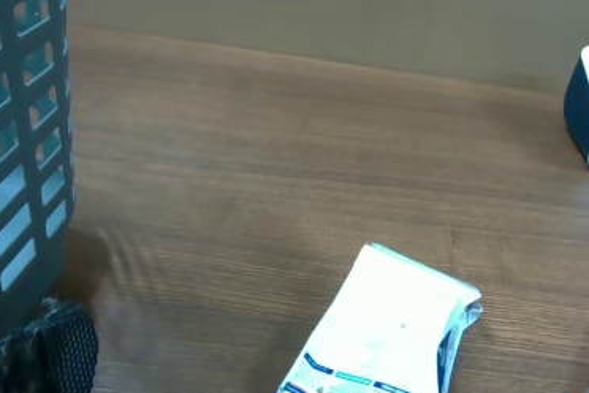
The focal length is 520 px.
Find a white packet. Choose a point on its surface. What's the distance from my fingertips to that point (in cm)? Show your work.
Where the fingertips would meet: at (357, 327), depth ≈ 9.5 cm
White packet: at (369, 374), depth ≈ 25.2 cm
Ahead = object depth − fingertip depth = 25.2 − 9.5 = 15.7 cm
Right of the fingertips ≈ 0.5 cm
Down from the fingertips ≈ 7.9 cm
Total distance = √(ahead² + right² + down²) = √(15.7² + 0.5² + 7.9²) = 17.6 cm
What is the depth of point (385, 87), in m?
0.581
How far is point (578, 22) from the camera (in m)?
0.580
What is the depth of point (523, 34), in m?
0.592
